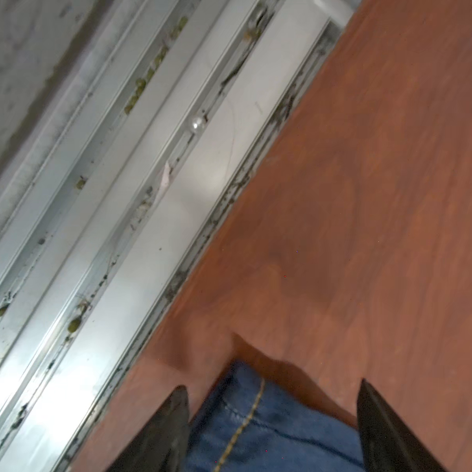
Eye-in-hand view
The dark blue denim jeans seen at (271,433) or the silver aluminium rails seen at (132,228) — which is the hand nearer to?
dark blue denim jeans
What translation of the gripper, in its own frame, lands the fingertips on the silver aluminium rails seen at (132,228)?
left 6.1 cm, then up 4.1 cm, then forward 4.6 cm
